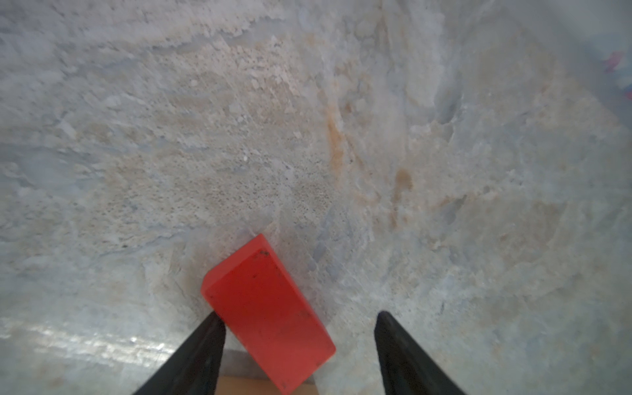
Prompt: how much do we translate the arm in the plane normal to the approach direction to target the red block
A rough figure will do.
Response: Adjust 0.02 m to the left and 0.02 m up.

